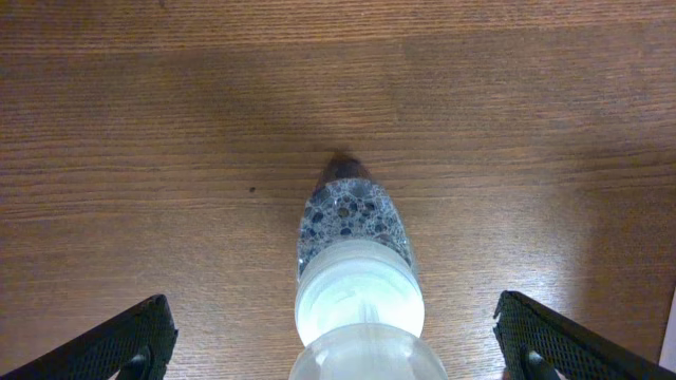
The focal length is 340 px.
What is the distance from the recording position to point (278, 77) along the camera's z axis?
22.1cm

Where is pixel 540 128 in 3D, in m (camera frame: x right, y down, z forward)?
(0.131, -0.040, 0.222)

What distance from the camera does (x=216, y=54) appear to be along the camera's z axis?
0.720 ft

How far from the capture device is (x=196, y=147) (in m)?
0.227

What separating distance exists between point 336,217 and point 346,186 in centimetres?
1.3

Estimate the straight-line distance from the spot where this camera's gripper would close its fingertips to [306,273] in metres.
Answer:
0.021

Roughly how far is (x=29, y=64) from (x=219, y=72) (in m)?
0.124

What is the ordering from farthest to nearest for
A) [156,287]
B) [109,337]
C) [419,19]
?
[156,287]
[419,19]
[109,337]

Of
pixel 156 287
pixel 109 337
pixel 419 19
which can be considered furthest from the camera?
pixel 156 287

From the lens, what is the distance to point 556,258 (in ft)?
0.766

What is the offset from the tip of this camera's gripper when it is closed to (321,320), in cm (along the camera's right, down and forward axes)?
(-0.4, 0.3, 0.3)

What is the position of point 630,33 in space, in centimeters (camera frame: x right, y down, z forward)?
(18.2, -9.9, 21.3)

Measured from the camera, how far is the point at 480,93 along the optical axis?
220 mm

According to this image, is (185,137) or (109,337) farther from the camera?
(185,137)

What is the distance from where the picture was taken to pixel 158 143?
0.227 m

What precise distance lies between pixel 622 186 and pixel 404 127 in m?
0.152

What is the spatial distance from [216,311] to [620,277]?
0.284 meters

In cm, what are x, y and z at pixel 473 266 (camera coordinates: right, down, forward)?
(9.2, 5.2, 23.5)

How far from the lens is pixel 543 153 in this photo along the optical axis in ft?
0.735

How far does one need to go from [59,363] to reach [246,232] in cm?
17.5

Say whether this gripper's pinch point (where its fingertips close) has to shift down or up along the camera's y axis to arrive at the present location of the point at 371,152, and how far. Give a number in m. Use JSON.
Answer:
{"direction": "up", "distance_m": 0.059}

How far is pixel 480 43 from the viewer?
0.215m

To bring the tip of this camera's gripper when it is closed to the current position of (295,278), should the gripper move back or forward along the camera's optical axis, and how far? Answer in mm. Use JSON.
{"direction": "forward", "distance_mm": 143}

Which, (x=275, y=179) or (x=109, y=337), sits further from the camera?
(x=275, y=179)

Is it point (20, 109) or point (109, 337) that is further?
point (20, 109)

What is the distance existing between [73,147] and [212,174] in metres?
0.096

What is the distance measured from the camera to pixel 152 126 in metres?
0.225
